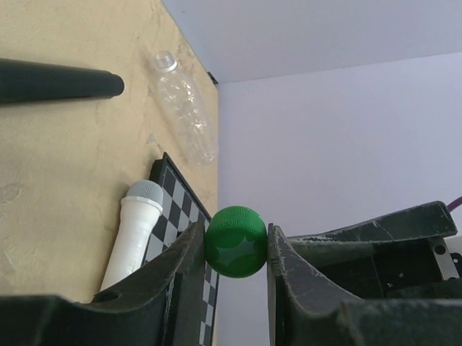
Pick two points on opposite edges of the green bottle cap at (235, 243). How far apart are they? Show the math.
True size: about 3.1 cm
Opposite edges: (235, 206), (235, 278)
Apparent size = 278 - 206 = 72 px
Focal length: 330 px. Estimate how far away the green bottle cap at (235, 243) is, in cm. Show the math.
Depth = focal length * true size / apparent size = 330 * 3.1 / 72 = 14.2 cm
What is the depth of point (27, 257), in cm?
26.2
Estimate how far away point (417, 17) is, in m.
0.649
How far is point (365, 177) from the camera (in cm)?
74.7
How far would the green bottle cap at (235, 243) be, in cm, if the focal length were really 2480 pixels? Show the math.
Depth = focal length * true size / apparent size = 2480 * 3.1 / 72 = 106.8 cm
